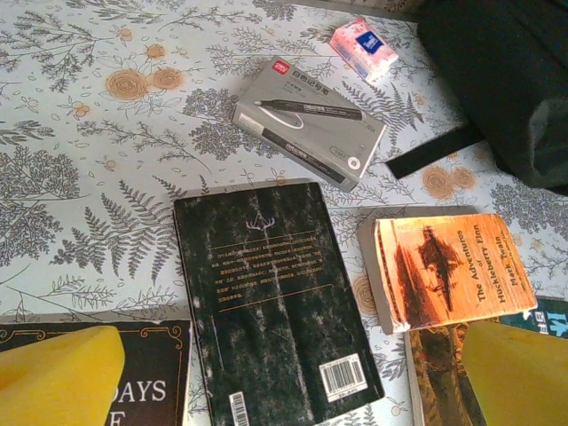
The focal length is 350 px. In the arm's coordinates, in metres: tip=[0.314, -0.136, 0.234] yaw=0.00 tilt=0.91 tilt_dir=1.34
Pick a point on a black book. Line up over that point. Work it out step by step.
Black book: pixel (282, 343)
Going straight down, the gripper lands at: (221, 358)
Offset right in the image ≈ 0.049 m
Offset up in the image ≈ 0.012 m
Image right, in the arm's axes = (cos(yaw), sin(yaw)) = (cos(0.00), sin(0.00)) = (1.000, 0.000)
Image up, in the arm's axes = (-sin(yaw), cos(yaw)) = (0.000, 1.000)
Move = offset right × image right + offset up × image up = 0.049 × (1.000, 0.000) + 0.012 × (0.000, 1.000) = (0.049, 0.012) m
Goal = tip + move = (0.314, -0.136) + (0.049, 0.012) = (0.363, -0.124) m
Length of the move = √(0.049² + 0.012²) = 0.050 m
Already lined up (within 0.02 m)? 0.050 ≥ 0.02, so no
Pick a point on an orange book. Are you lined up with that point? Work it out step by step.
Orange book: pixel (442, 270)
Going straight down, the gripper lands at: (221, 358)
Offset right in the image ≈ 0.208 m
Offset up in the image ≈ 0.080 m
Image right, in the arm's axes = (cos(yaw), sin(yaw)) = (cos(0.00), sin(0.00)) = (1.000, 0.000)
Image up, in the arm's axes = (-sin(yaw), cos(yaw)) = (0.000, 1.000)
Move = offset right × image right + offset up × image up = 0.208 × (1.000, 0.000) + 0.080 × (0.000, 1.000) = (0.208, 0.080) m
Goal = tip + move = (0.314, -0.136) + (0.208, 0.080) = (0.522, -0.056) m
Length of the move = √(0.208² + 0.080²) = 0.223 m
Lined up (within 0.02 m)? 0.223 ≥ 0.02, so no
